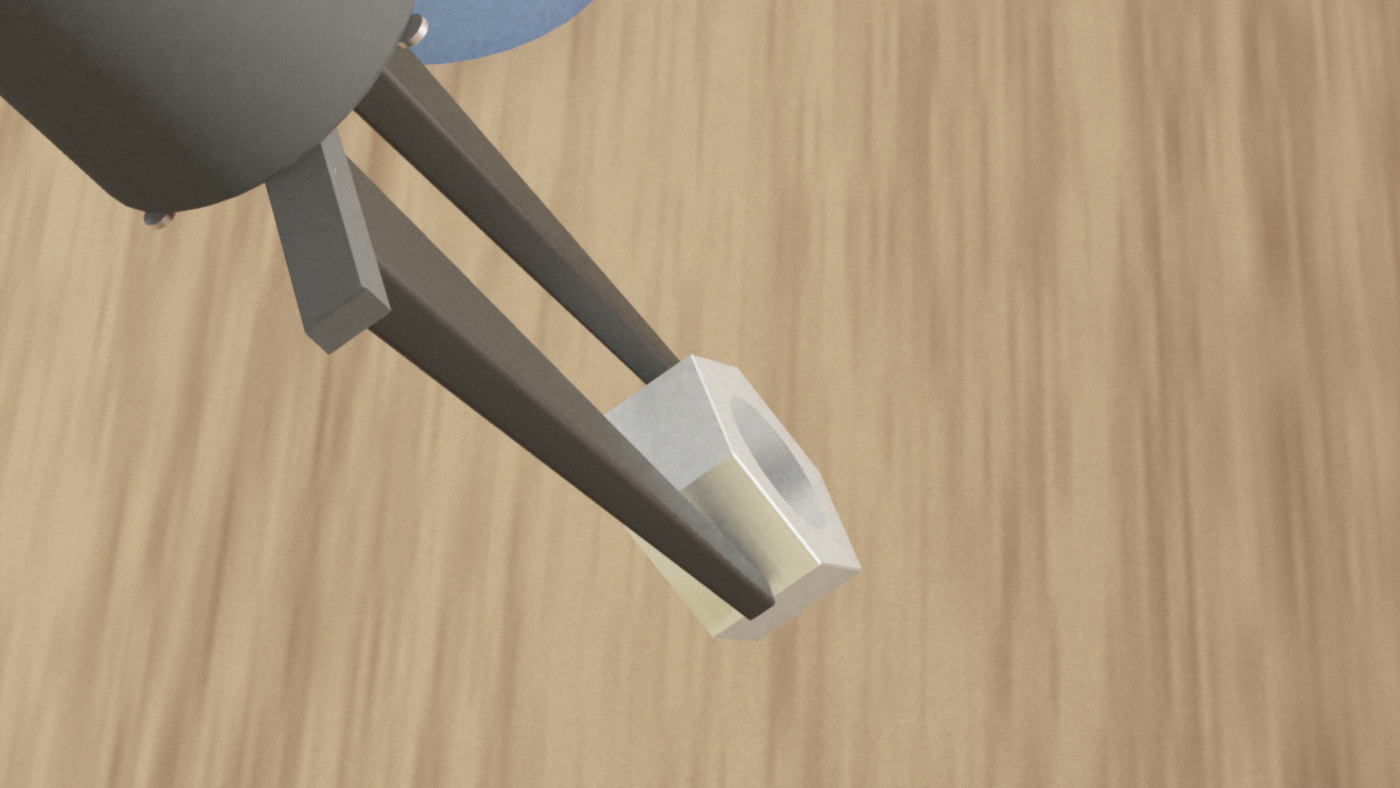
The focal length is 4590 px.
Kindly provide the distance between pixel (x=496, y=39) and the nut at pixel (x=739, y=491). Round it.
About 42 cm.
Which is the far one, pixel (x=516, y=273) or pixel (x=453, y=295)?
Pixel (x=516, y=273) lies farther out.
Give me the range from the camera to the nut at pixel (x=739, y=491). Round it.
Its depth is about 69 cm.
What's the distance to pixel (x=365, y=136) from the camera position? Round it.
It's 107 cm away.
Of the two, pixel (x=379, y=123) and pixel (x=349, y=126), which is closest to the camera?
Pixel (x=379, y=123).
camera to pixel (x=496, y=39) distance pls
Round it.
Its depth is about 109 cm.
